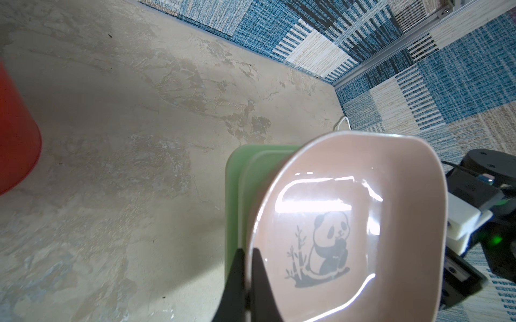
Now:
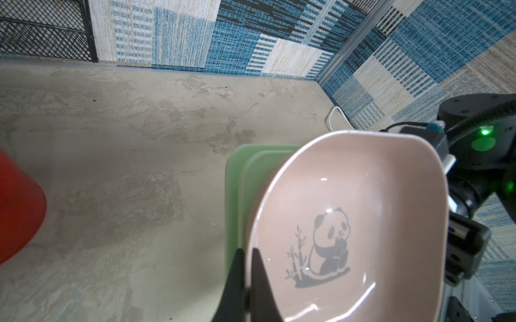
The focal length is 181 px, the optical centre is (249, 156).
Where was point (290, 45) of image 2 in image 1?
[323, 40]
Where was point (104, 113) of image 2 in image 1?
[120, 55]
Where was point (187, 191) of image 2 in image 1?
[197, 167]
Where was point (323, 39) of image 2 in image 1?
[354, 45]
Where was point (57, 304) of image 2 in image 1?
[44, 263]
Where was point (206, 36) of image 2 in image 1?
[245, 2]
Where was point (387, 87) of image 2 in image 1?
[398, 113]
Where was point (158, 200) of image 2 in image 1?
[166, 170]
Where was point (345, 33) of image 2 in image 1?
[376, 46]
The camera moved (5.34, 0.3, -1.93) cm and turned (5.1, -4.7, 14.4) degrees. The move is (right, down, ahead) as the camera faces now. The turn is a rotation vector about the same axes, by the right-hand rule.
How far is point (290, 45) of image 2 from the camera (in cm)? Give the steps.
Same point in image 1: (323, 40)
Lens distortion: small, but non-square pixels can throw off triangulation
Depth by eye: about 57.5 cm
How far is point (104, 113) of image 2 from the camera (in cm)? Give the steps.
Same point in image 1: (120, 55)
Lens distortion: small, but non-square pixels can throw off triangulation
Depth by eye: about 29.5 cm
